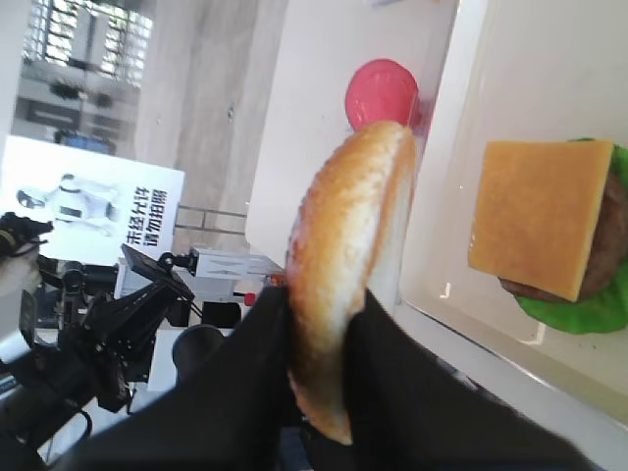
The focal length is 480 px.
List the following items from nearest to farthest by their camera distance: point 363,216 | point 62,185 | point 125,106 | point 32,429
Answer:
point 363,216 → point 32,429 → point 62,185 → point 125,106

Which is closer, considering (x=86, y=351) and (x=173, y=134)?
(x=86, y=351)

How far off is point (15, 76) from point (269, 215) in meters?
3.87

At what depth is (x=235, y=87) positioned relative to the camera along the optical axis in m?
4.18

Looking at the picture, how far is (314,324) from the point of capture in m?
0.11

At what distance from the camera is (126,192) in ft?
8.80

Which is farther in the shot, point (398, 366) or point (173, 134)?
point (173, 134)

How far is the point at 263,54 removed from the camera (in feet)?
13.52

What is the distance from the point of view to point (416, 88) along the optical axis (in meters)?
0.46

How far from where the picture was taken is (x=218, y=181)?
14.088 feet

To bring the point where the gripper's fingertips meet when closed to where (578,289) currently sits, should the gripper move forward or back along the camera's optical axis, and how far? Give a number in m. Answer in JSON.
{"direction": "forward", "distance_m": 0.142}

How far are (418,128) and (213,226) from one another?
2.88m

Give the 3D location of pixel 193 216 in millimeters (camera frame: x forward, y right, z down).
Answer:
(3139, -806, -26)

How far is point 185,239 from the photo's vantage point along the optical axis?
3.14 metres

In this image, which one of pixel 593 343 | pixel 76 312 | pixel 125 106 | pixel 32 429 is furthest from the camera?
pixel 125 106

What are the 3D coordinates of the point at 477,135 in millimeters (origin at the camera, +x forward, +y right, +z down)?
(412, 138, -72)

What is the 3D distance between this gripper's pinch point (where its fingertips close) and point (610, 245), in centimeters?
21.3

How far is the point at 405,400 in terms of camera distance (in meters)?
0.07

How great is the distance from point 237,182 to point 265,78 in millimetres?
938

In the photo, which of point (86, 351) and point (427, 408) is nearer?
point (427, 408)

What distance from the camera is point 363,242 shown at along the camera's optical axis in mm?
107

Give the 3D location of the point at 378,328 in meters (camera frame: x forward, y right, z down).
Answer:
(0.095, 0.012, 0.021)

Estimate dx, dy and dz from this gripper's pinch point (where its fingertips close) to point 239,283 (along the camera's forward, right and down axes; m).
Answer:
(1.340, -0.235, 0.167)

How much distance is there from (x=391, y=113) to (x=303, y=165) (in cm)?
25.9

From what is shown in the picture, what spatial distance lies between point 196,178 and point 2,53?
1.71m

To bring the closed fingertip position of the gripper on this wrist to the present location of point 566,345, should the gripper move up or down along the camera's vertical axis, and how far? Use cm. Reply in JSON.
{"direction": "down", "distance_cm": 5.8}

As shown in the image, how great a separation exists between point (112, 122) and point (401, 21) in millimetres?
4065
